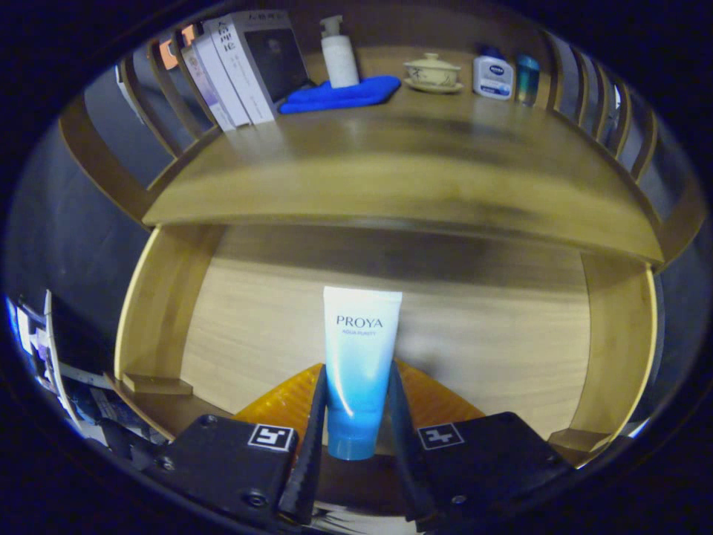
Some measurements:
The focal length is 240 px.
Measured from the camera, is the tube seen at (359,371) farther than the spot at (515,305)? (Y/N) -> N
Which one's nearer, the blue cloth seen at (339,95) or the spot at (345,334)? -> the spot at (345,334)
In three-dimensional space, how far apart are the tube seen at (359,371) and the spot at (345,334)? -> 26 mm
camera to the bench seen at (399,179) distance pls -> 135 mm
